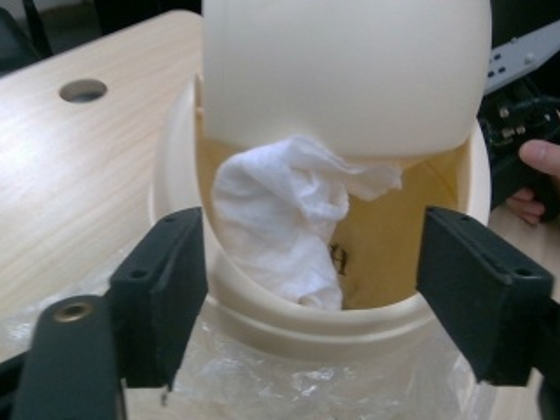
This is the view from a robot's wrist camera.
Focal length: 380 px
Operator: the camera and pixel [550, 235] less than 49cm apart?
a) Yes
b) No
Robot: a
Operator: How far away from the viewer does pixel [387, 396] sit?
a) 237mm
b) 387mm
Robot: a
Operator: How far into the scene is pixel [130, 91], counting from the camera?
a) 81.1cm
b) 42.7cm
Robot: b
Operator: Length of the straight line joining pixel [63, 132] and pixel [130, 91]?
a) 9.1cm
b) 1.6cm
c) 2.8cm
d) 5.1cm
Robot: a
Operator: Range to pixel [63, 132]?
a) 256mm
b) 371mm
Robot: b
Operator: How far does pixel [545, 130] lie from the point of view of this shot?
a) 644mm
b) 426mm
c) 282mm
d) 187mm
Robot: c
